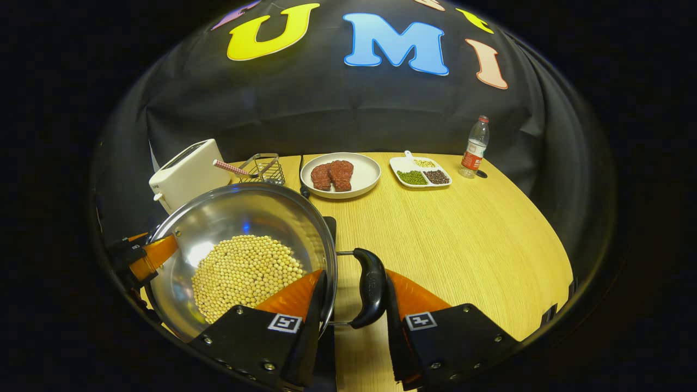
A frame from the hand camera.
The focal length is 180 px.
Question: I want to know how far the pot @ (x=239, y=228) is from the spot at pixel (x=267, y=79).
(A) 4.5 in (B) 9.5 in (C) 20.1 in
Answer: C

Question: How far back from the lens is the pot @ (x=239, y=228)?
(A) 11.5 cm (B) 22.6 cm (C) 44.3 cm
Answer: B

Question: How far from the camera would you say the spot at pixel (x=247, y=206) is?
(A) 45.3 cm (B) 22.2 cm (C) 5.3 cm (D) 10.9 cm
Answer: B

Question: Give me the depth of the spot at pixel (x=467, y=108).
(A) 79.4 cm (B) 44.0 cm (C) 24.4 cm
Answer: B

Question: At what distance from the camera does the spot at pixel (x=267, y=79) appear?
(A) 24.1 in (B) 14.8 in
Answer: B

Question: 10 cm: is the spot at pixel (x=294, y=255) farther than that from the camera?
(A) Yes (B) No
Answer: A

